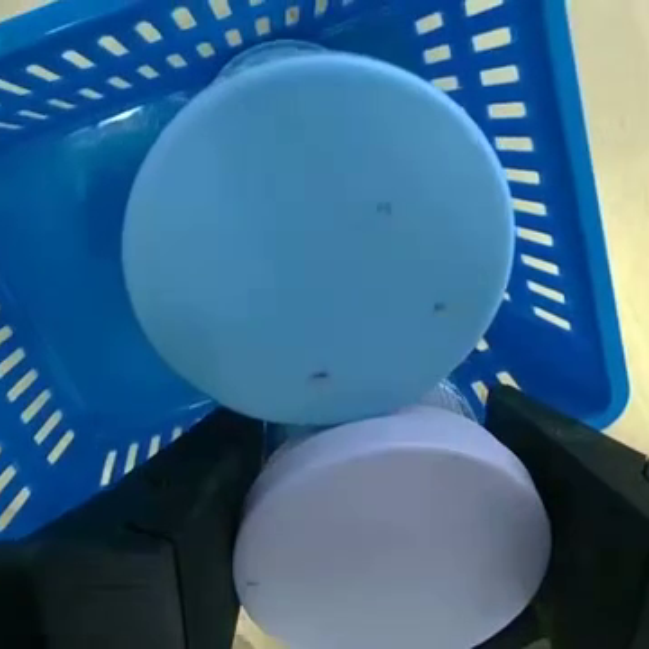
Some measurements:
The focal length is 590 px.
Measured side to side, is the blue sand timer larger than 3.8 inches? Return a boolean. False
What depth would a depth sensor at the camera report for the blue sand timer? 2.5 inches
